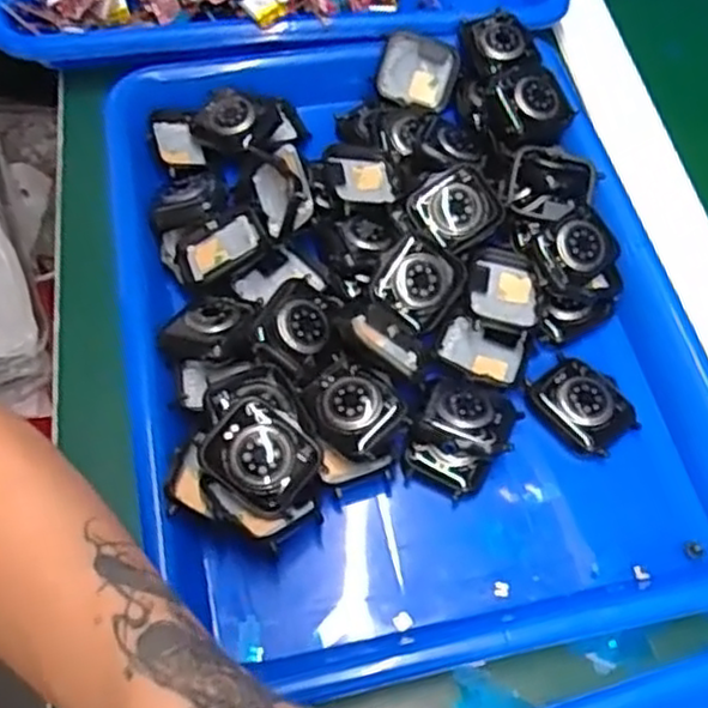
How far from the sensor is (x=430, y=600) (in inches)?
12.62

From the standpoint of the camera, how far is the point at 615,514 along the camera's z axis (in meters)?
0.34

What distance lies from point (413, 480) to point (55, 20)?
0.35m

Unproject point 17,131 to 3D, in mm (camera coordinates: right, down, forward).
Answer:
(-578, -382, 1412)

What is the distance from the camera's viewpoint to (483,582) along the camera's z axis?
0.33 m

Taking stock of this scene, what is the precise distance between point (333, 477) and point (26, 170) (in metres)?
0.66

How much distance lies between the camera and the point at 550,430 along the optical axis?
35.7cm

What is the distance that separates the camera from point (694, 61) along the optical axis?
0.84m

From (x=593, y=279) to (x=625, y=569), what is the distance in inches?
5.35

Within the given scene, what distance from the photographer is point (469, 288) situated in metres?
0.37

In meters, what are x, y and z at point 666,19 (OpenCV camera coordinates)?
(0.311, -0.331, 0.801)

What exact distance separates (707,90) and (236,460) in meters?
0.77

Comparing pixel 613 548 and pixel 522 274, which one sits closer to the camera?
pixel 613 548

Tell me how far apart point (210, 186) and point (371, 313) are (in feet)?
0.35

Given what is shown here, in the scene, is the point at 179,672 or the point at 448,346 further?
the point at 448,346

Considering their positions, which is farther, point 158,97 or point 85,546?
point 158,97

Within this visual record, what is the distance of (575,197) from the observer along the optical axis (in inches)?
15.45

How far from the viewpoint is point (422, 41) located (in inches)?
17.60

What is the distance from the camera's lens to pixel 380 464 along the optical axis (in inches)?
13.14

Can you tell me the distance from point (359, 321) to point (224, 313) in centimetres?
6.2

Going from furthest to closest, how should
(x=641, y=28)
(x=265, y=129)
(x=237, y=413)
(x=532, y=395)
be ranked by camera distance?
(x=641, y=28)
(x=265, y=129)
(x=532, y=395)
(x=237, y=413)

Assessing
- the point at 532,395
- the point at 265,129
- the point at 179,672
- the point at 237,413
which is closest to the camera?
the point at 179,672

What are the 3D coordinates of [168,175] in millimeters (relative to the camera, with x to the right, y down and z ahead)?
(-94, -90, 414)
